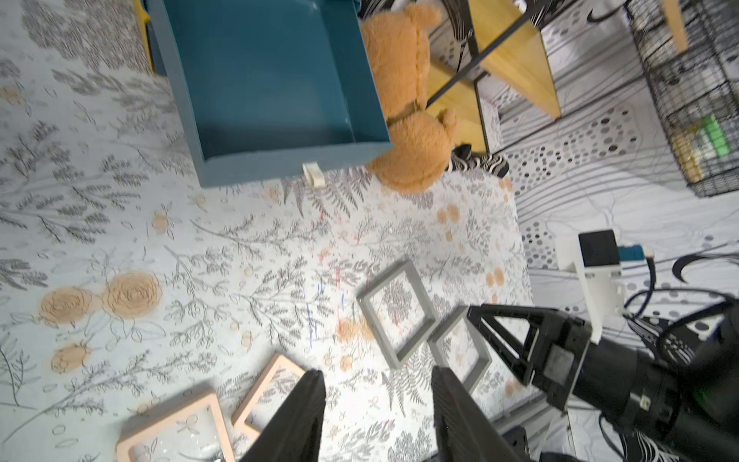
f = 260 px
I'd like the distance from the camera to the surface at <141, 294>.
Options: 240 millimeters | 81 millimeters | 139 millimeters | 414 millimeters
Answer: 240 millimeters
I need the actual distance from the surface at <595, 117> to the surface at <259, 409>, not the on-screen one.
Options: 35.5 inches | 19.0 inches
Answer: 35.5 inches
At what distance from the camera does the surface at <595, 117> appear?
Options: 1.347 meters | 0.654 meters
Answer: 0.654 meters
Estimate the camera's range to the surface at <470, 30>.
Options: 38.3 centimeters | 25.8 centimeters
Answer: 38.3 centimeters
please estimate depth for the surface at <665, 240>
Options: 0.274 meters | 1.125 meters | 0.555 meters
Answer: 0.555 meters
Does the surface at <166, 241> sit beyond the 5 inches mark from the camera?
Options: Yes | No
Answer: Yes
